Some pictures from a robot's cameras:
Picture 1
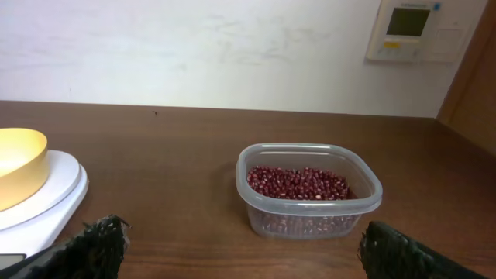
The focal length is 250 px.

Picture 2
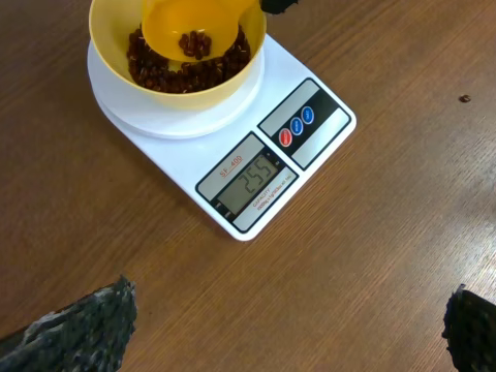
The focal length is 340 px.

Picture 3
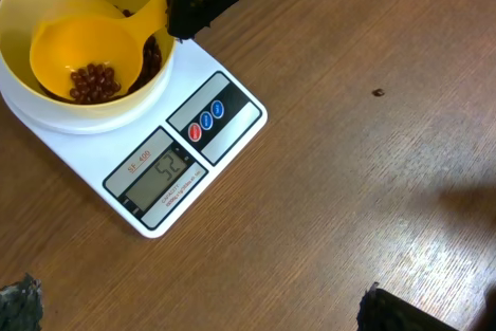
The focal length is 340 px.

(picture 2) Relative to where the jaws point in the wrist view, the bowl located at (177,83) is 0.030 meters up.
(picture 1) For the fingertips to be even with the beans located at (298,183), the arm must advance 0.192 meters.
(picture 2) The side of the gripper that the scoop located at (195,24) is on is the left.
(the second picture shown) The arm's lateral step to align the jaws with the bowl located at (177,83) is 0.091 meters left.
